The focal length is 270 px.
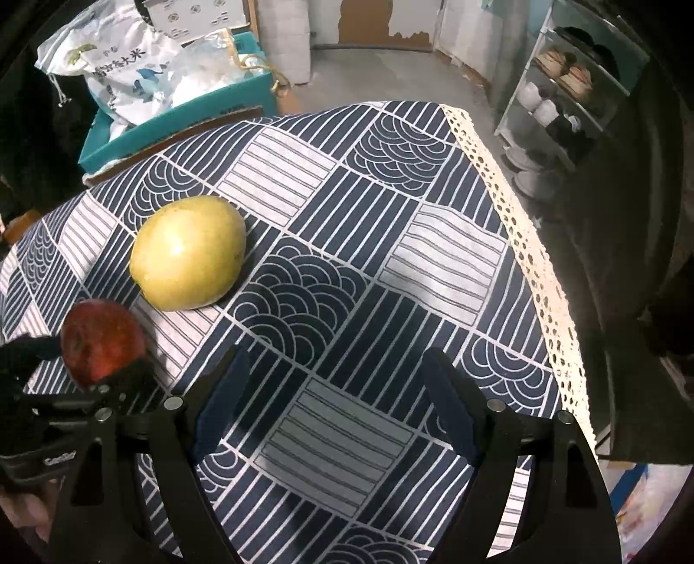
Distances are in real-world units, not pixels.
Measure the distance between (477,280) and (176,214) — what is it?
0.627ft

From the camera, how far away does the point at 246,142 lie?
19.9 cm

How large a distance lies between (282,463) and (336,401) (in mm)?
54

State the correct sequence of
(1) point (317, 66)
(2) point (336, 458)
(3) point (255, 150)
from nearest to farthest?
(2) point (336, 458) → (3) point (255, 150) → (1) point (317, 66)

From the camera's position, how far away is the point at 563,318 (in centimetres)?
13.9

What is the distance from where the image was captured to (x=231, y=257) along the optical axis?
0.148 metres

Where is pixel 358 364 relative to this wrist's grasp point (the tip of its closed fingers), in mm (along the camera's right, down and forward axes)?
(13, 14, 28)

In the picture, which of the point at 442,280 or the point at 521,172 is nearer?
the point at 442,280

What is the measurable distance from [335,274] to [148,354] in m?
0.153

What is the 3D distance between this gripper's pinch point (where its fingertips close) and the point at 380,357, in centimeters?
4.0

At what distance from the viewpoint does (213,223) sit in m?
0.136

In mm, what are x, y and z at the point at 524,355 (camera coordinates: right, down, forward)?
(125, 49, 141)

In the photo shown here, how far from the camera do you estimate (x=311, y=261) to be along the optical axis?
18.3cm

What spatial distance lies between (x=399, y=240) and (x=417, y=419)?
119mm

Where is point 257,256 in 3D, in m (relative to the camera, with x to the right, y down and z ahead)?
(-0.056, -0.018, 0.186)

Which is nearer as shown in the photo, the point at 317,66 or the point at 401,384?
the point at 401,384

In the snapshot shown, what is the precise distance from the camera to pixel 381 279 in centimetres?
17.5

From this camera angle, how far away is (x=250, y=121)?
0.692 ft

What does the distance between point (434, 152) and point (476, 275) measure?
0.113 m

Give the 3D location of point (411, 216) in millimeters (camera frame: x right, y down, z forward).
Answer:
(56, -47, 187)

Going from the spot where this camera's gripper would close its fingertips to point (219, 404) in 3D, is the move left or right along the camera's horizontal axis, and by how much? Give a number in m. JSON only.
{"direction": "left", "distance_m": 0.041}

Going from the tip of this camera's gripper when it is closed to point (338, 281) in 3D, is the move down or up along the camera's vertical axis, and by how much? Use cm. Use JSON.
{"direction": "up", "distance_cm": 3.6}

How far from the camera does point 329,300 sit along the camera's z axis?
172 millimetres

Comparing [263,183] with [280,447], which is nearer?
[280,447]

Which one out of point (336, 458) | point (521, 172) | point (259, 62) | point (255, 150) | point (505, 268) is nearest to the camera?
point (336, 458)

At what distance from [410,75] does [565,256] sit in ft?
3.372

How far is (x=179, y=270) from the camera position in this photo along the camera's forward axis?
0.126m
